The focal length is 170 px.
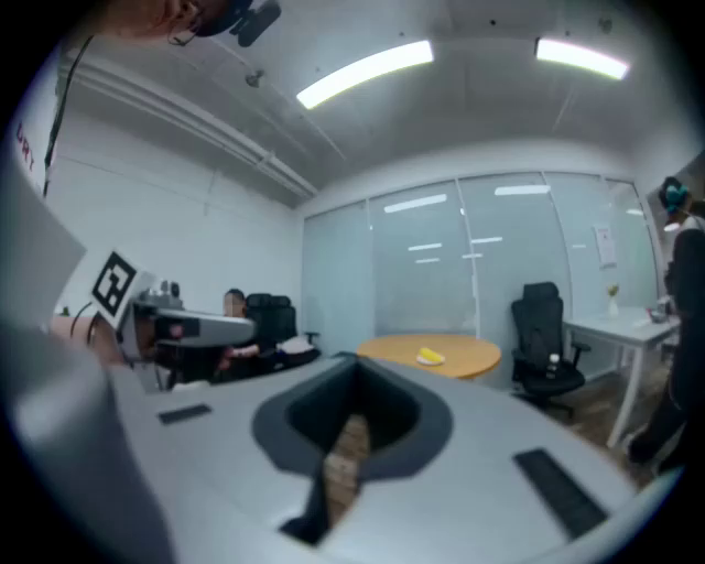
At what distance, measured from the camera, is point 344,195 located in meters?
2.212

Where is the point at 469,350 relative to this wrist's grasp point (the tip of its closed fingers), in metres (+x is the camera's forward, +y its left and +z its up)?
(0.797, -0.745, -0.419)

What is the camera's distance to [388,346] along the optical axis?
1200 millimetres

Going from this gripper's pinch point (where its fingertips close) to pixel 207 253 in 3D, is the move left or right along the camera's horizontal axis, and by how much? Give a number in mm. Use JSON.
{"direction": "left", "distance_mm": 1580}

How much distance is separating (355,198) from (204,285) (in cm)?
206.6

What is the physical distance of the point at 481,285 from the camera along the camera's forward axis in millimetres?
1355

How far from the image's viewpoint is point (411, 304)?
65.33 inches

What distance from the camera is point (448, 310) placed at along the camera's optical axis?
1.484 m

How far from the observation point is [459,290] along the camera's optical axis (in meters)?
1.455

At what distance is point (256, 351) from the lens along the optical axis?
1150mm

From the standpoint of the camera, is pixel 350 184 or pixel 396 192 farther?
pixel 350 184

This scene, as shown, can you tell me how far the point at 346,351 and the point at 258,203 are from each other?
7.710ft

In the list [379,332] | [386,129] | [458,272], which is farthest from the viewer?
[386,129]

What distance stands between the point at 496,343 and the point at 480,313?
0.330 meters

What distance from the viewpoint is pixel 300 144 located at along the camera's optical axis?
216.1 cm

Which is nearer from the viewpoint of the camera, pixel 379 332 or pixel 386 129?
pixel 379 332

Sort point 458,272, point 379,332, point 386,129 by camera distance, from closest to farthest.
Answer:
point 458,272, point 379,332, point 386,129

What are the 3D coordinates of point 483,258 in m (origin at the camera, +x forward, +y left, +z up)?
(1.371, -1.227, 0.192)

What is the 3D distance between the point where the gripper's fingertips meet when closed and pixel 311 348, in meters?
2.160

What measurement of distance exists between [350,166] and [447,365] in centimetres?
265.4

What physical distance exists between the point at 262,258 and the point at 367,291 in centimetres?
144.6

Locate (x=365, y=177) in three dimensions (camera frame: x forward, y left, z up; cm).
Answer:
(209.1, -12.9, 138.6)

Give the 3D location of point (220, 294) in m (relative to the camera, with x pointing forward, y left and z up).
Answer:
(1.514, 1.468, -0.180)

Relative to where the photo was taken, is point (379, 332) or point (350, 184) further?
point (350, 184)

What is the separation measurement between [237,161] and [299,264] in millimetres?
1786

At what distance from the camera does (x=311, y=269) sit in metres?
2.337

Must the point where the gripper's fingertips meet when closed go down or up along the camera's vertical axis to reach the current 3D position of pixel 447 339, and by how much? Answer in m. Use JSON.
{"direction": "down", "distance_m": 0.464}
